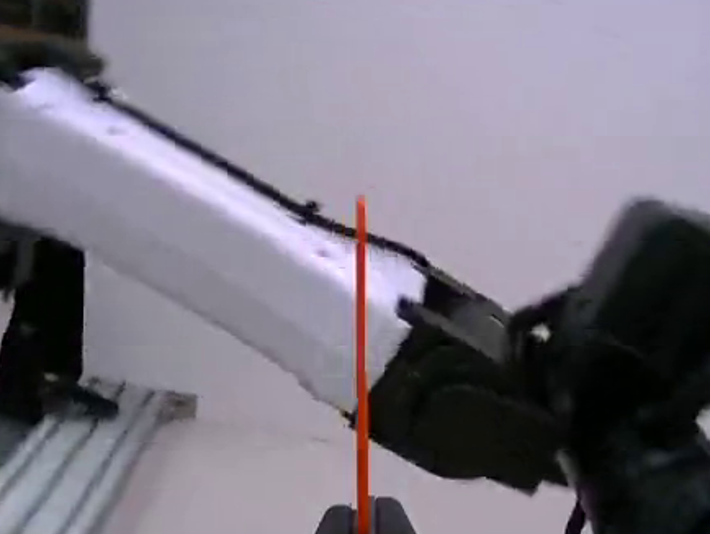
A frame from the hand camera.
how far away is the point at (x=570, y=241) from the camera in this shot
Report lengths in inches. 31.1 inches
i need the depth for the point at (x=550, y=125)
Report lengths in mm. 744 millimetres
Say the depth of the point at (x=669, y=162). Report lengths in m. 0.756 metres
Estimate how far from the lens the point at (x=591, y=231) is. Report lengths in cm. 78.3 centimetres
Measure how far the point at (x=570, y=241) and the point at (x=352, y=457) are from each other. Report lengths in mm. 399 millimetres
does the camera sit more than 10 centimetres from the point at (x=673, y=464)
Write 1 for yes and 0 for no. 1
